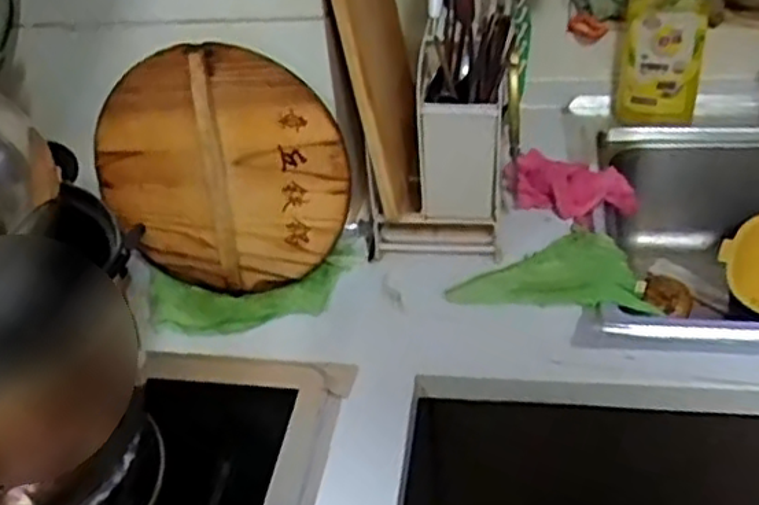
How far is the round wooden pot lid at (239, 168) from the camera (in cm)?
94.6
